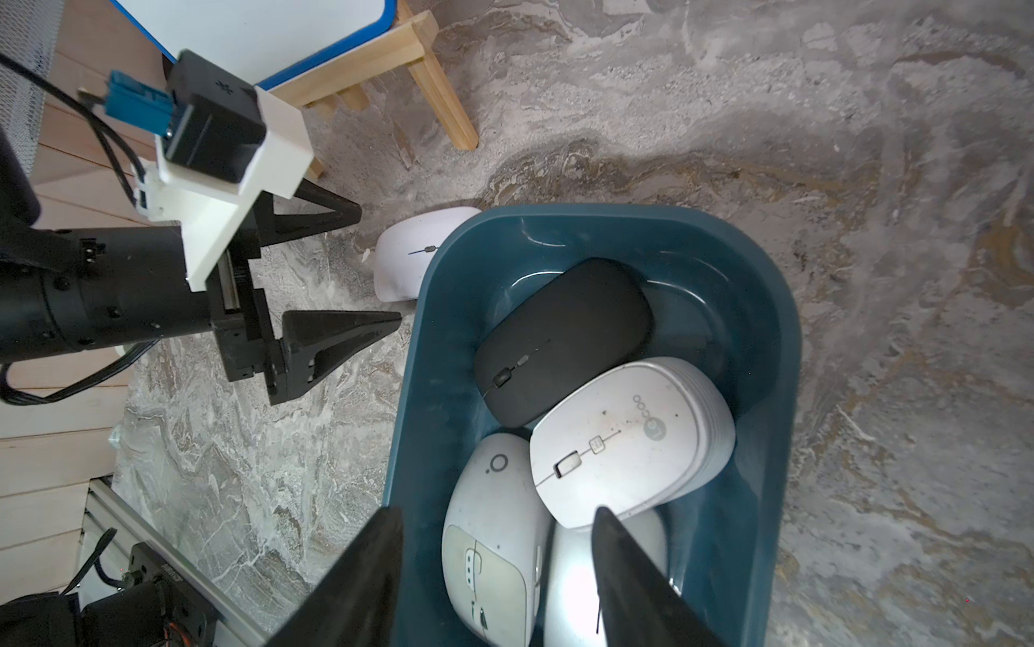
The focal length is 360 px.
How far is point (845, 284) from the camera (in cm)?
16.6
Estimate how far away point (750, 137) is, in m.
0.190
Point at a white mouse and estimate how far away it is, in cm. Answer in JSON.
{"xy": [497, 517], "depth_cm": 19.7}
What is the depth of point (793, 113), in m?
0.182
